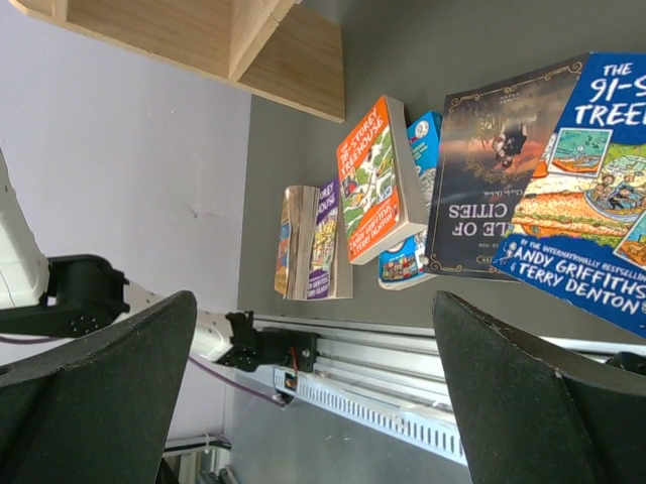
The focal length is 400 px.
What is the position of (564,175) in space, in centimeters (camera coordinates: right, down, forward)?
(20.2, -5.8, 32.7)

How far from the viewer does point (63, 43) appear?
866 millimetres

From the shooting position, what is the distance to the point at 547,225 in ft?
1.087

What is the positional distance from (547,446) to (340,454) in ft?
1.905

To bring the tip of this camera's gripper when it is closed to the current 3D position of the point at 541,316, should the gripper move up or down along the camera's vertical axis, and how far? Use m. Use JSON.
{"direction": "down", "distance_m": 0.047}

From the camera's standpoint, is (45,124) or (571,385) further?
(45,124)

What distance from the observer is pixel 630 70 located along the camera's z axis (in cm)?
30.3

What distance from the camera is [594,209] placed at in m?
0.308

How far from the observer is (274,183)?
899 mm

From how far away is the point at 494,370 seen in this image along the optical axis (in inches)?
3.85

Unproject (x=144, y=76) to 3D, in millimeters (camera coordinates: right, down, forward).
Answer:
(-434, -413, 955)

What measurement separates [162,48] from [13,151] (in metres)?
0.506

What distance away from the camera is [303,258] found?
686mm

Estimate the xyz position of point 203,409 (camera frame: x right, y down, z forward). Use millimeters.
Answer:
(-288, 398, 950)

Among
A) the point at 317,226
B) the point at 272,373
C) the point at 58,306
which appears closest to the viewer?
the point at 58,306

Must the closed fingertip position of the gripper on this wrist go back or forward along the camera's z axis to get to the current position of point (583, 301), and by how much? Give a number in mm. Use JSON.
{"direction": "forward", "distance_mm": 156}

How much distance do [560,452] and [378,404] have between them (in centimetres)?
49.9

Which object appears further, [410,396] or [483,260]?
[410,396]

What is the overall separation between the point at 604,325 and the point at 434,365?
190 millimetres

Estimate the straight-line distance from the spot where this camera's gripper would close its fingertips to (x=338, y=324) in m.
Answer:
0.502

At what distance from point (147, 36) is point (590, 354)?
623 millimetres

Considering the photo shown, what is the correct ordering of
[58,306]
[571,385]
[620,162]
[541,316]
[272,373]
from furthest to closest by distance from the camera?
1. [272,373]
2. [58,306]
3. [541,316]
4. [620,162]
5. [571,385]

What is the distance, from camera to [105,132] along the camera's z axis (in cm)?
89.8

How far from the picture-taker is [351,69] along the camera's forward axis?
0.692 m

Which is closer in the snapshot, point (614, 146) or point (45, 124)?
point (614, 146)

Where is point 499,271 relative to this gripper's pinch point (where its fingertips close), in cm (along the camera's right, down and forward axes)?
(17.4, 0.5, 23.1)

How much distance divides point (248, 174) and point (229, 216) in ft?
0.393
